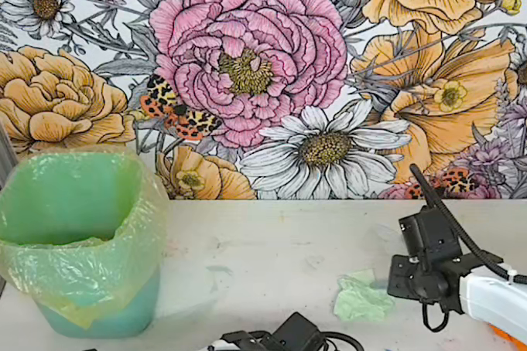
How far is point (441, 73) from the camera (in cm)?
104.2
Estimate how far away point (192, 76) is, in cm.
103.6
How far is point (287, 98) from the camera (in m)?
1.077
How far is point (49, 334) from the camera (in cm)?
101.2
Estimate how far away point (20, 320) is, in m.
1.031
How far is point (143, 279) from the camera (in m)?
0.899
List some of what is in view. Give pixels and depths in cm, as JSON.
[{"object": "green bin with bag", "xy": [72, 230], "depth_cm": 106.0}]
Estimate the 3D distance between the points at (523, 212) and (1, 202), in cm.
100.2
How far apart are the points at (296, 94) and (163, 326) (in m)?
0.482
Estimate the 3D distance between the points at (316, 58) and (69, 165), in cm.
45.3
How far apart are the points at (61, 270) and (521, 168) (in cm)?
92.3
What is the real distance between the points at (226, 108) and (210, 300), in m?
0.355
